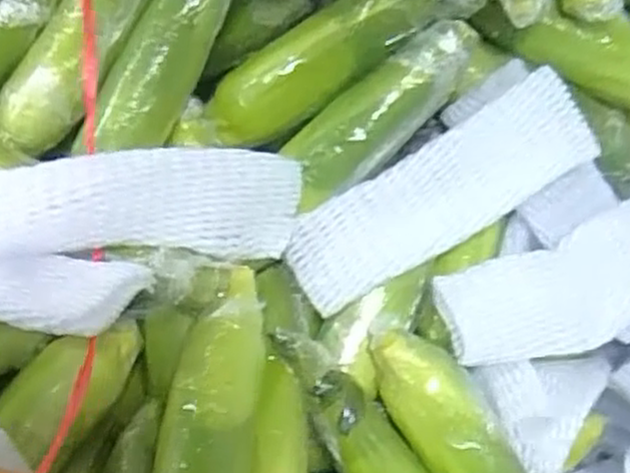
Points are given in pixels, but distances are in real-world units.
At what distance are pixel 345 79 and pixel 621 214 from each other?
0.210 metres

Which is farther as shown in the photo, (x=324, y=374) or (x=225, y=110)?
(x=225, y=110)

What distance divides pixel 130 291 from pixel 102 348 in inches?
2.24

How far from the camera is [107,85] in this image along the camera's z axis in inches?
20.53

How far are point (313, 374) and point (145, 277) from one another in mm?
134

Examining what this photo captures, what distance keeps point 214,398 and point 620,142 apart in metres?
0.383

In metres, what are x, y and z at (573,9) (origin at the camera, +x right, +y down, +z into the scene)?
(0.184, -0.163, 0.589)

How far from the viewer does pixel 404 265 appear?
52.3 centimetres

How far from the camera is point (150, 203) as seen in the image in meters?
0.456

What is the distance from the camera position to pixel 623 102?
630 millimetres

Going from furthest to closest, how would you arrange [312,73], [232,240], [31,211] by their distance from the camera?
[312,73] → [232,240] → [31,211]

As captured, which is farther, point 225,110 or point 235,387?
point 225,110

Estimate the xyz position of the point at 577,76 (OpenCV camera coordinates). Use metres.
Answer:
(0.199, -0.121, 0.623)

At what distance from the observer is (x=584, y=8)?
584 millimetres

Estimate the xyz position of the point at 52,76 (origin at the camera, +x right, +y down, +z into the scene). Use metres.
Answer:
(-0.179, -0.108, 0.511)

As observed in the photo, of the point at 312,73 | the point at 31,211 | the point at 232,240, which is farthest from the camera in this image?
the point at 312,73

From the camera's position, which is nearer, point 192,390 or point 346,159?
point 192,390

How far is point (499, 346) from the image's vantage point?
1.640 ft

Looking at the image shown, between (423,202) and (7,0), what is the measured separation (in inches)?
12.36

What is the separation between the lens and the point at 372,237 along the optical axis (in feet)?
1.733

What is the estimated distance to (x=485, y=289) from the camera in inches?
20.31

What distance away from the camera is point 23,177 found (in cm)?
41.9

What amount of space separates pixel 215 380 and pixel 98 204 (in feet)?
0.404
